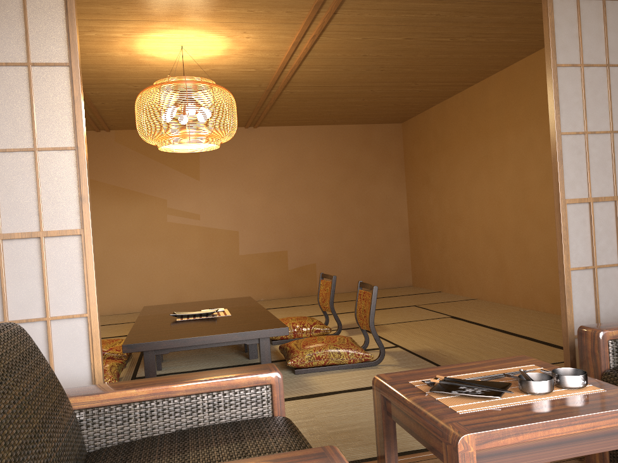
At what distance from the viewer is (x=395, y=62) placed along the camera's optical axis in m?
5.39

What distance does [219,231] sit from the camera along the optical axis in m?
7.95

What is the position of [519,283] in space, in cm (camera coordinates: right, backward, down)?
(220, -583, 54)

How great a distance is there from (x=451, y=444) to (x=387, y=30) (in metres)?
3.89

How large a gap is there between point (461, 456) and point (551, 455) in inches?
9.3

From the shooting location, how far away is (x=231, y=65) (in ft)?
16.8

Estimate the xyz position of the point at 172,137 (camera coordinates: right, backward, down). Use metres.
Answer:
(-1.03, -4.27, -0.71)

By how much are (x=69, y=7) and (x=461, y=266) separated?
19.3ft

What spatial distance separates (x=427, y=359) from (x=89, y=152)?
5637 mm

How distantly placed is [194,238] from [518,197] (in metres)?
4.35

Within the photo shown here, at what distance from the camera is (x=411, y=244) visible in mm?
8511

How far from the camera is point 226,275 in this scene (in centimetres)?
797

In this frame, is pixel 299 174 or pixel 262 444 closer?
pixel 262 444

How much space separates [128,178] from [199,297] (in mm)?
1909

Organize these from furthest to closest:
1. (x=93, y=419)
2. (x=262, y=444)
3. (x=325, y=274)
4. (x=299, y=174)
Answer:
(x=299, y=174) > (x=325, y=274) > (x=93, y=419) > (x=262, y=444)

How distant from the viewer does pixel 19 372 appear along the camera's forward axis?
4.24 feet

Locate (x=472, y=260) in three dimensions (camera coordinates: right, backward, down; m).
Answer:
(1.97, -6.76, 0.35)

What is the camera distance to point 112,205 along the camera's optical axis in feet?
25.1

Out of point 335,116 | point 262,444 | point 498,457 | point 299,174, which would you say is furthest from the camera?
point 299,174

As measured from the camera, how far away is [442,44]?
4.93 metres

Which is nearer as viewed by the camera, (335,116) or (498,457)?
(498,457)

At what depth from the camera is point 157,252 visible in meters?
7.77

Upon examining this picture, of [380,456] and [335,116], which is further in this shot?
[335,116]
